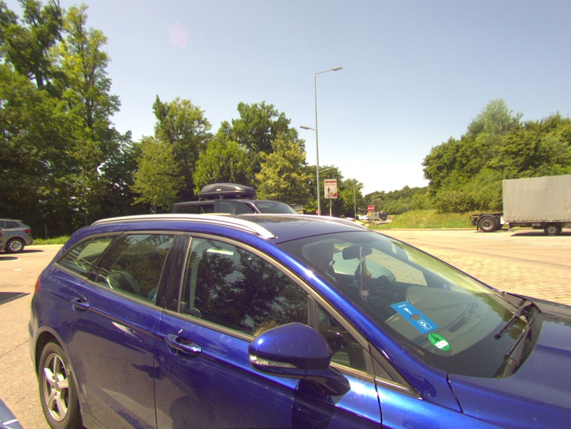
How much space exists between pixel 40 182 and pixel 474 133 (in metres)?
51.7

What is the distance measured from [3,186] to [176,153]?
941 inches

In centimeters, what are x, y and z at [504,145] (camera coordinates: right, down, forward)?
(2366, -725, 4026)

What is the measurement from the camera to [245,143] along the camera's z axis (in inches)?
2847

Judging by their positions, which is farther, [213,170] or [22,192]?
[213,170]

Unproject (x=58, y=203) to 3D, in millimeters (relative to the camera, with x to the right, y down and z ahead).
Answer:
(-17037, -788, 25705)

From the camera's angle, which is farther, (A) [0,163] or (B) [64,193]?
(B) [64,193]

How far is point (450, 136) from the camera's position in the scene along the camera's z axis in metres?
49.4

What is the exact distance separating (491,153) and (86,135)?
4414cm

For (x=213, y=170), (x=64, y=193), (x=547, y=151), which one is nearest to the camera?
(x=64, y=193)

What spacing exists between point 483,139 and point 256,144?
39.3m

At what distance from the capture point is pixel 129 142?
42205mm

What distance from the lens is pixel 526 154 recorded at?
3634 cm

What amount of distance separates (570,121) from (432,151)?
15.4 meters

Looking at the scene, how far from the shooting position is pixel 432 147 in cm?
5309

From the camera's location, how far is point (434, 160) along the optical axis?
48847mm

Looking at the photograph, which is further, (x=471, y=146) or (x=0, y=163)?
(x=471, y=146)

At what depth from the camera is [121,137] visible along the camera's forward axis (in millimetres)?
42238

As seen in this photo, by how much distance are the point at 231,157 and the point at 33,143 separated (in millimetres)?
16873

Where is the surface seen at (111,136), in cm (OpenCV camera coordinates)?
(-1805, -785, 3572)

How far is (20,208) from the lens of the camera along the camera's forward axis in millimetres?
26222

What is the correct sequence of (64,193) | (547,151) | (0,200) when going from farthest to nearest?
(547,151), (64,193), (0,200)

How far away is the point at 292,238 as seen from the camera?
2503mm
